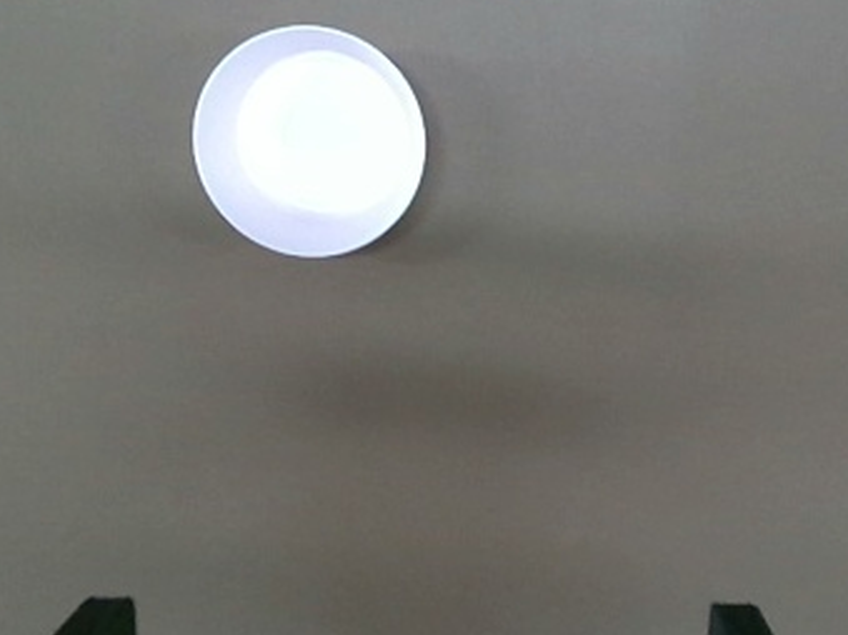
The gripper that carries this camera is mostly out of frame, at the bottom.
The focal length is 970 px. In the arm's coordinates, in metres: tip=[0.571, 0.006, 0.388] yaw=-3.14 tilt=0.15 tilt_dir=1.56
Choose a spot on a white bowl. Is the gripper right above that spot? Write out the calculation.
White bowl: at (306, 126)
Where the gripper would land: (471, 199)
Gap right in the image ~ -0.090 m
Gap up in the image ~ 0.043 m
Image right, in the arm's axes = (cos(yaw), sin(yaw)) = (cos(-3.14), sin(-3.14)) = (-1.000, -0.002)
Image up, in the arm's axes = (-sin(yaw), cos(yaw)) = (0.002, -1.000)
Move = gap right * image right + gap up * image up = -0.090 * (-1.000, -0.002) + 0.043 * (0.002, -1.000) = (0.090, -0.043) m
Goal = tip + move = (0.571, 0.006) + (0.090, -0.043) = (0.661, -0.037) m
Length of the move = sqrt(0.090**2 + (-0.043)**2) = 0.100 m
Lined up (within 0.02 m)? 0.100 >= 0.02, so no
